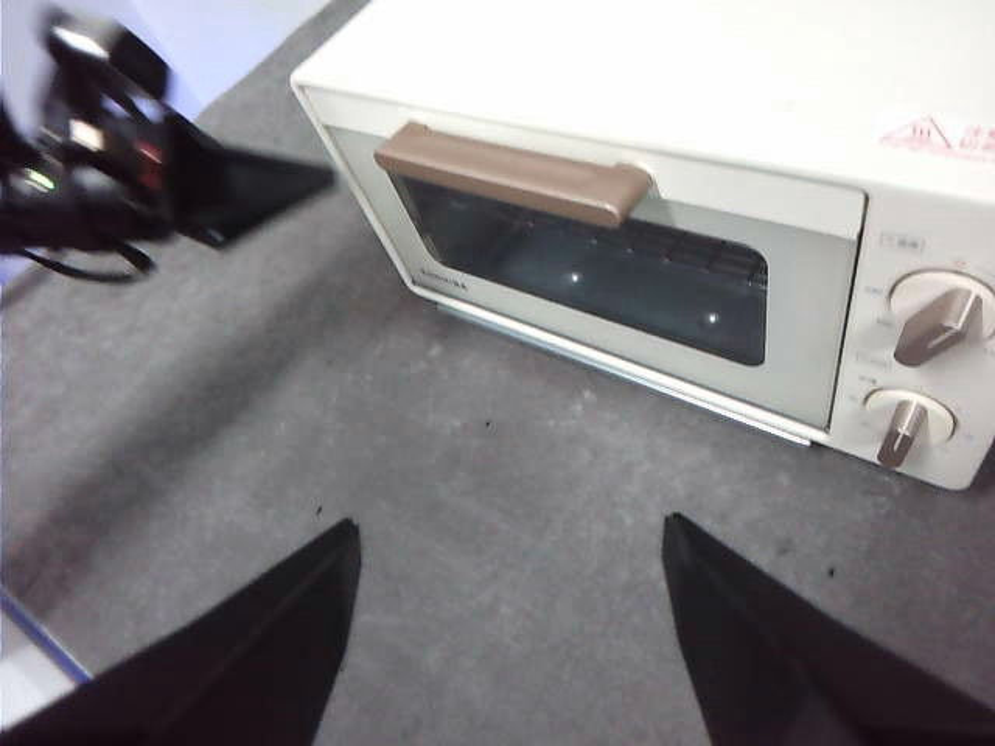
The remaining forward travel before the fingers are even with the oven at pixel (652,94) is 7.8 in.
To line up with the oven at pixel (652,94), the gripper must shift right.
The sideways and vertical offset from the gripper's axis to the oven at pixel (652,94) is 2.2 in to the right and 2.9 in up.
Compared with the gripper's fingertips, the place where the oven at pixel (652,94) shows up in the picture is higher.
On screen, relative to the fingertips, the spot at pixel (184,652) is lower.
